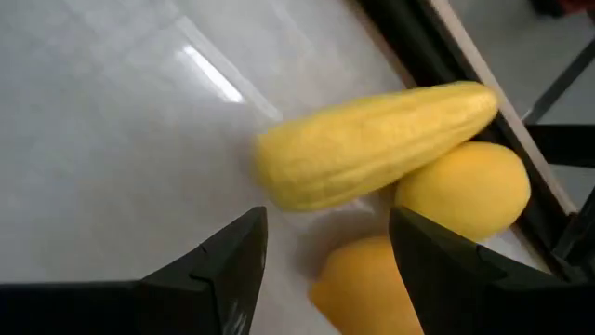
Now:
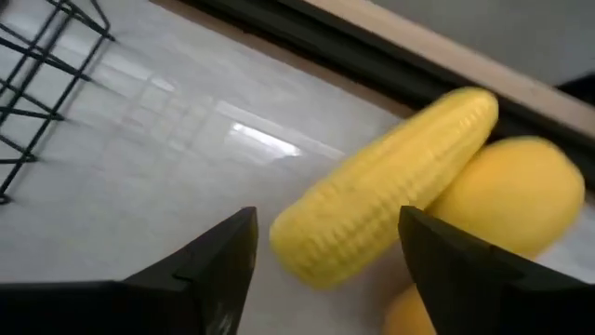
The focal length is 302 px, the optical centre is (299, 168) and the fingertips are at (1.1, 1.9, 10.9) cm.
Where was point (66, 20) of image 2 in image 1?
out of view
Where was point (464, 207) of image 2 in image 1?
[437, 185]
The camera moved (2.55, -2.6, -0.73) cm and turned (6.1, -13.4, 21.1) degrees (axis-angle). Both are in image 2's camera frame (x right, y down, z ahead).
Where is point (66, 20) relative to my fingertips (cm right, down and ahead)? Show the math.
Match in image 1: out of view, so can't triangulate
Estimated depth ≈ 17.3 cm
Right of the camera ≈ -13.5 cm
Down from the camera ≈ -8.6 cm
From the fingertips = (right, down, depth) - fingertips = (-13.5, -8.6, 17.3) - (1.1, 1.9, 10.9) = (-14.6, -10.5, 6.4) cm
Between the fingers? no
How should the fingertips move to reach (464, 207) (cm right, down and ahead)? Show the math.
Match in image 1: (437, 185)
Lens distortion: small
Without the rotation = (437, 185) rotated by (-6.1, 13.4, -21.1) degrees = (536, 149)
Disparity in x = 536 - 464 = 72 px
Pixels from centre = 536 - 299 = 237 px
Depth = (focal length · move right - pixels from centre · move ahead) / disparity = (302 · 2.55 - 237 · (-0.73)) / 72 = (770.1 - (-173.01)) / 72 = 943.11 / 72 = 13.1 cm
Right of the camera = (x - centre x) · depth / focal length = (464 - 299) · 13.1 / 302 = 7.2 cm
Down from the camera = (y - centre y) · depth / focal length = (207 - 168) · 13.1 / 302 = 1.7 cm
From the fingertips = (right, down, depth) - fingertips = (7.2, 1.7, 13.1) - (1.1, 1.9, 10.9) = (6.1, -0.2, 2.2) cm
Between the fingers? no
